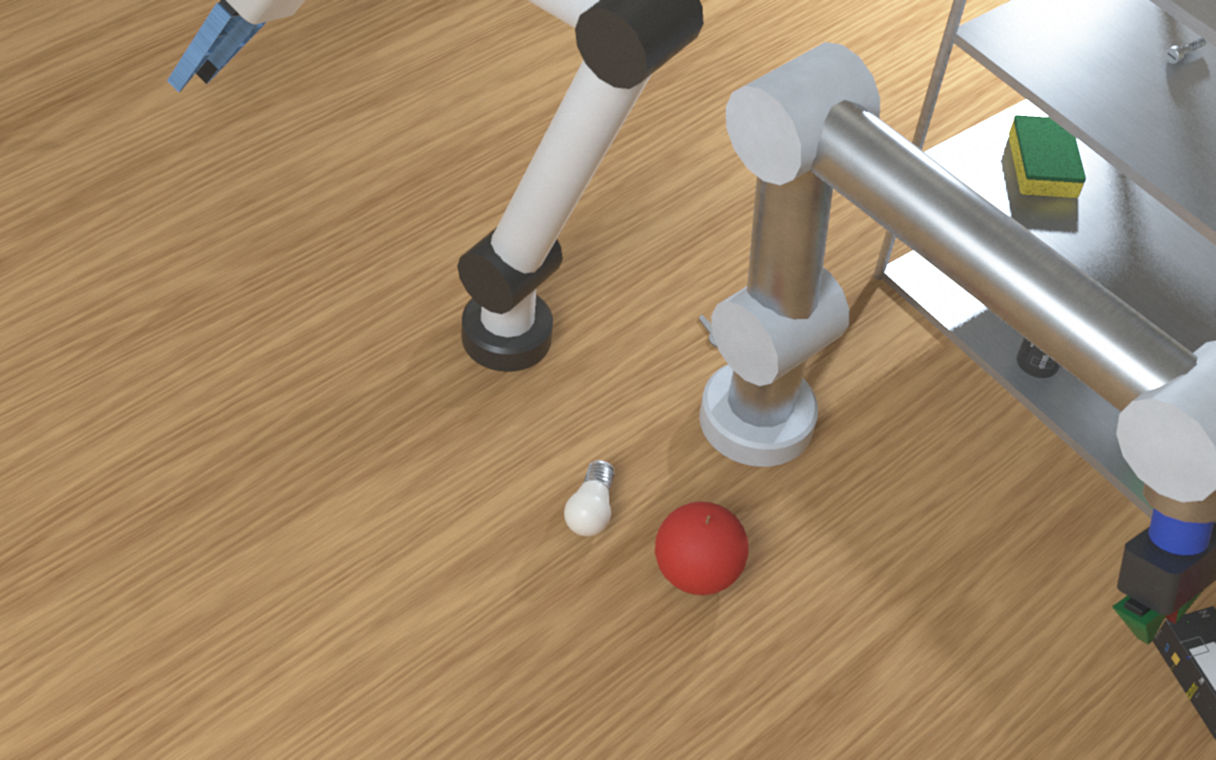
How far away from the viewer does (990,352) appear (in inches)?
67.35

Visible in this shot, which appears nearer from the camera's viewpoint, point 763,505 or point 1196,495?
point 1196,495

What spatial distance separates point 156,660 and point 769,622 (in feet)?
1.758

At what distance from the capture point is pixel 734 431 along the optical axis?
1.587 meters

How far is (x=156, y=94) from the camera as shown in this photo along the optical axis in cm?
188.0

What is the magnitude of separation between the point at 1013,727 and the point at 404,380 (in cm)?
65.9

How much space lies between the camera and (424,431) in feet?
5.256

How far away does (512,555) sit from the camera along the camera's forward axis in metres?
1.519

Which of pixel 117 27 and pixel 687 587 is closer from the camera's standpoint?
pixel 687 587

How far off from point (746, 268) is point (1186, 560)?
2.116 ft

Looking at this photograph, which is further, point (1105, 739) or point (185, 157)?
point (185, 157)

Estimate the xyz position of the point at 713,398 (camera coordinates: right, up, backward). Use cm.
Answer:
(10.3, -1.8, -161.2)

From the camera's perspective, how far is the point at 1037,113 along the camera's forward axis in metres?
1.714

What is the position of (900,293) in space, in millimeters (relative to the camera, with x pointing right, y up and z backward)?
(310, 92, -1768)

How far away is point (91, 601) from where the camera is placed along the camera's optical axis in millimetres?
1454

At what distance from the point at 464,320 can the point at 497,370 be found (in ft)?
0.194

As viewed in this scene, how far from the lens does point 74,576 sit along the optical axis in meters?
1.469
